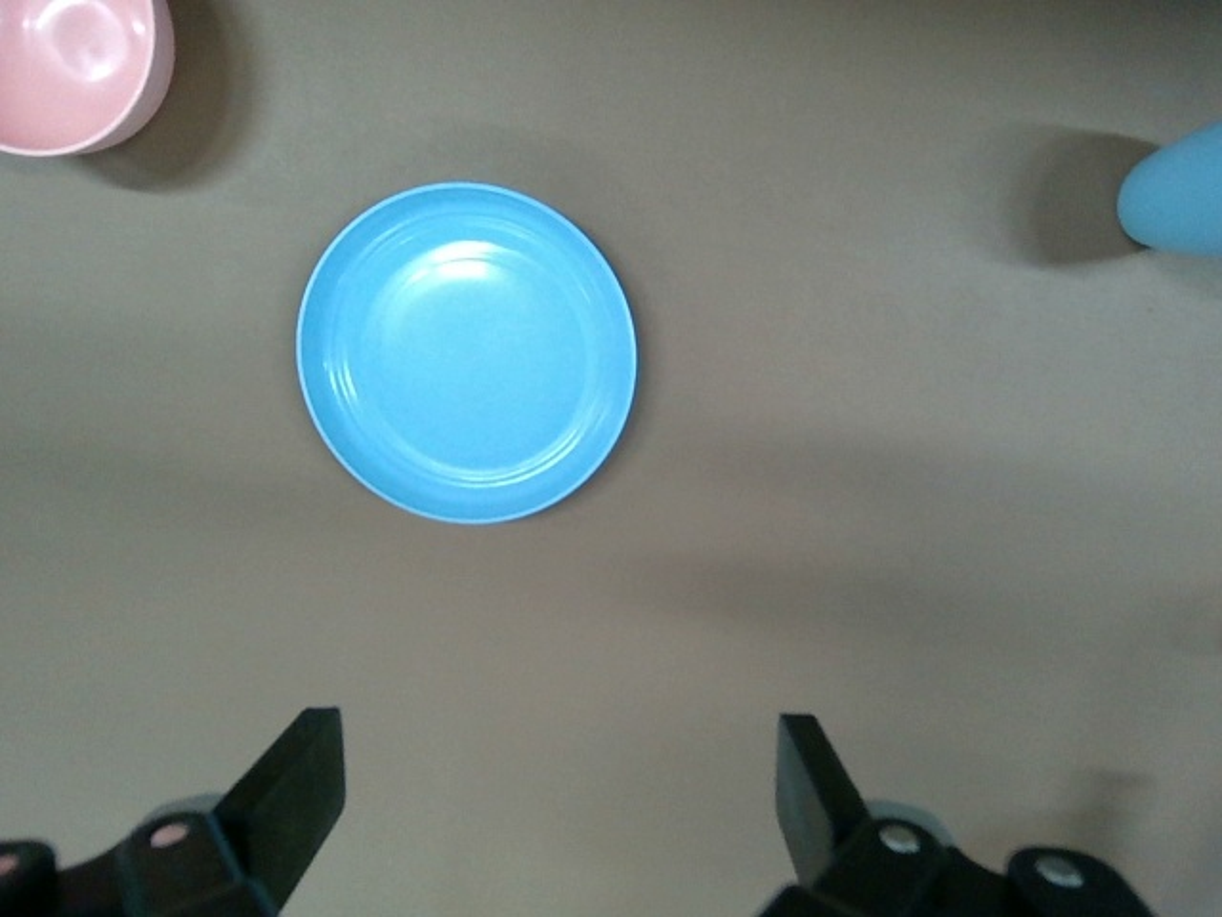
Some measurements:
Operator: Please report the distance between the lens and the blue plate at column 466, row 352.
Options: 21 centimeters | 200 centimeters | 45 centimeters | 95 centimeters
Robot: 45 centimeters
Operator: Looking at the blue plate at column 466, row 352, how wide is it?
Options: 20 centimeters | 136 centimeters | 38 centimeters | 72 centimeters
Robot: 20 centimeters
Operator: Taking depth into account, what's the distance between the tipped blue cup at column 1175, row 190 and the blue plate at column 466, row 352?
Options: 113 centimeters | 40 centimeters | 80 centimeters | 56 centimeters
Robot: 40 centimeters
